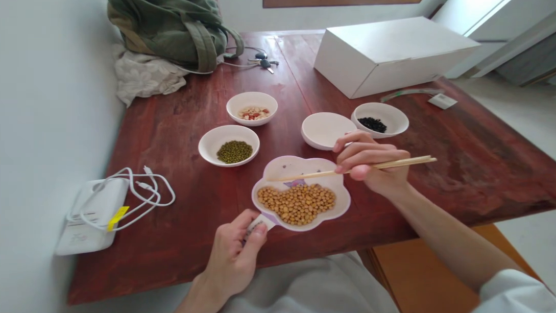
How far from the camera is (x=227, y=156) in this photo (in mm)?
341

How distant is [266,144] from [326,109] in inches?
8.79

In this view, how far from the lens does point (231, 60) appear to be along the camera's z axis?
52.8 cm

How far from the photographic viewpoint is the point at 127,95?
39.8 centimetres

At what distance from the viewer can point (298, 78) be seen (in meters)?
0.504

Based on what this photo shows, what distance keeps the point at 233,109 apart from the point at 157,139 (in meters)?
0.201

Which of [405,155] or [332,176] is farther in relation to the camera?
[332,176]

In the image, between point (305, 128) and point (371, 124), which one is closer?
point (305, 128)

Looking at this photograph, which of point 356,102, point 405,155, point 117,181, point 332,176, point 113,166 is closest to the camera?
point 405,155

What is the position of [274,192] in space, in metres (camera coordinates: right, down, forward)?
(-0.006, 0.078, 0.275)

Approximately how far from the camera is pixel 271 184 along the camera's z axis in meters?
0.278

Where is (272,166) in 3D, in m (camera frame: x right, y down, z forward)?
(-0.009, 0.019, 0.250)

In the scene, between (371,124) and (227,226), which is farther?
(371,124)

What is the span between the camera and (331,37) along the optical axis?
415 mm

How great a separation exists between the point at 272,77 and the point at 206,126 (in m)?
0.304

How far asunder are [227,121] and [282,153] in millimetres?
183

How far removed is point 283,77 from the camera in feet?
1.643

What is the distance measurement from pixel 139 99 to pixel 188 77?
16.8 cm

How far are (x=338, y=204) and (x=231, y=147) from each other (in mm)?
251

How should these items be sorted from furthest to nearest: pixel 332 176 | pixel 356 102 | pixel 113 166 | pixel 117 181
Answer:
pixel 356 102, pixel 113 166, pixel 117 181, pixel 332 176

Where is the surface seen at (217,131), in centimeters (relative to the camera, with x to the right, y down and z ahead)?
(-12.6, -6.9, 32.9)

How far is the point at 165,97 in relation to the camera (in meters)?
0.426

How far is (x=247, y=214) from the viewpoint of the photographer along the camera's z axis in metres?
0.240
